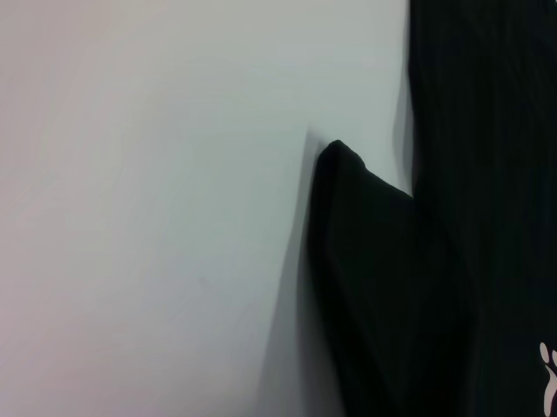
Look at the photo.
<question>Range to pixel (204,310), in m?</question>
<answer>around 0.17 metres</answer>
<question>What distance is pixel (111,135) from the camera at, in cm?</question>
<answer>around 16 centimetres</answer>
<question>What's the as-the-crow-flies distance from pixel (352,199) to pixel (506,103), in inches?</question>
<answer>around 9 inches</answer>
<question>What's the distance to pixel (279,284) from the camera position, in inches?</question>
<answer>around 8 inches</answer>
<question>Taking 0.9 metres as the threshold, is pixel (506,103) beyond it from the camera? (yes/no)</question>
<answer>no</answer>
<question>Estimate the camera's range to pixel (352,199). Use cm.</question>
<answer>around 24 centimetres</answer>
